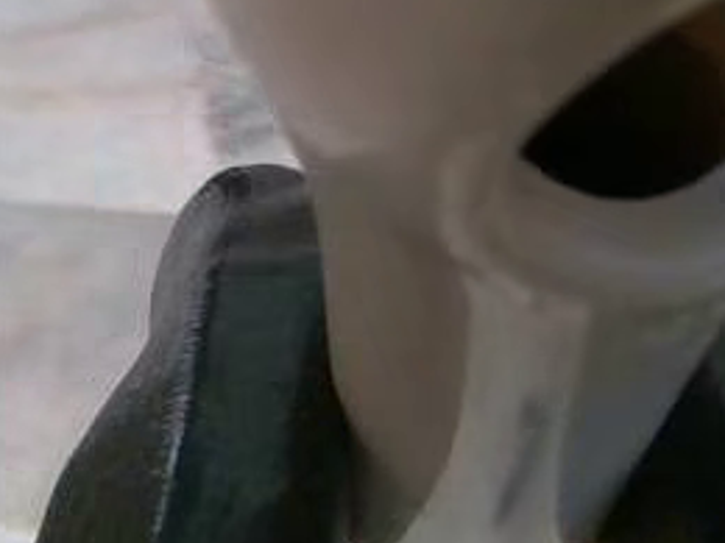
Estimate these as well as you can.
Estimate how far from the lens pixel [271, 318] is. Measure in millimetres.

72mm

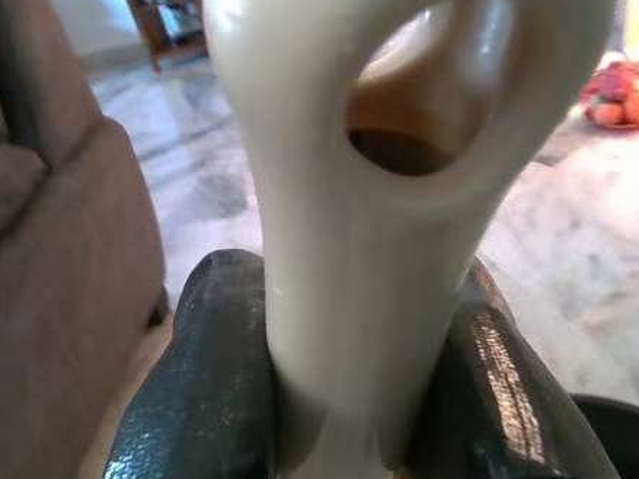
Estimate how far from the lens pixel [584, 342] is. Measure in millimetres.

965mm

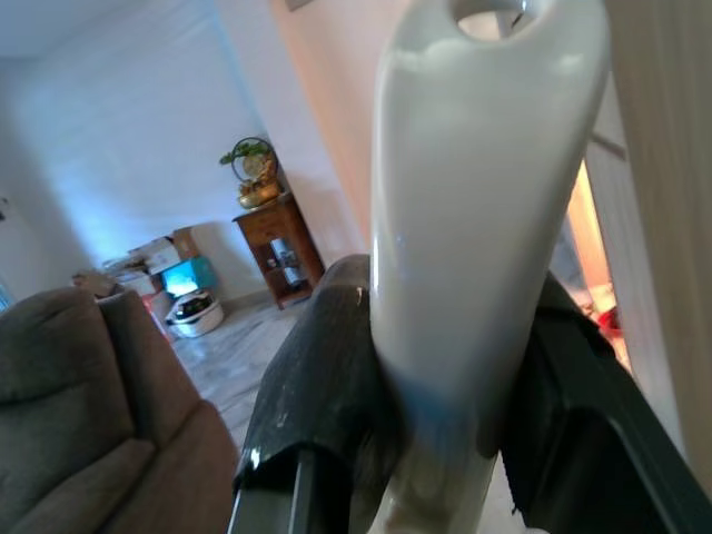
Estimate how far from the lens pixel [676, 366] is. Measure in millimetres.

863mm

